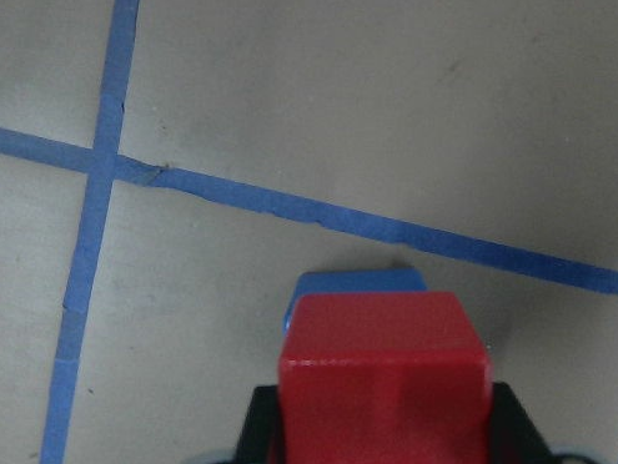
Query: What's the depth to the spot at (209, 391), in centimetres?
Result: 24.6 cm
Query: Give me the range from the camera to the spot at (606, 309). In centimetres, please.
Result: 22.7 cm
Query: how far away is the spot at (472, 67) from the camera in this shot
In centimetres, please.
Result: 21.2 cm
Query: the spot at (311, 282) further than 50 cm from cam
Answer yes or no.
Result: No
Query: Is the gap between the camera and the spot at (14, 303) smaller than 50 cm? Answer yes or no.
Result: Yes
